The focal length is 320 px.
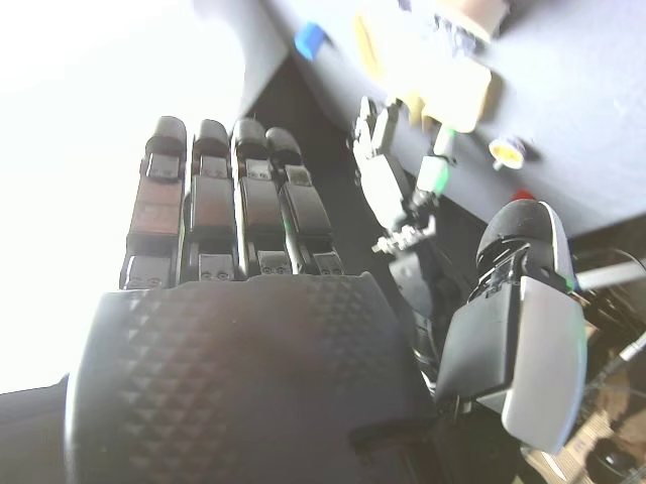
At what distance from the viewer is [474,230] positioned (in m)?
0.85
